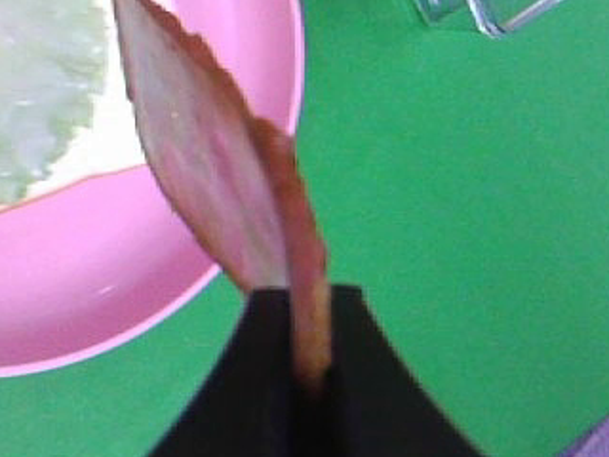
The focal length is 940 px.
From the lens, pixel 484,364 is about 46 cm away.
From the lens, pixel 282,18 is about 35 cm away.
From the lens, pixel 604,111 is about 49 cm away.
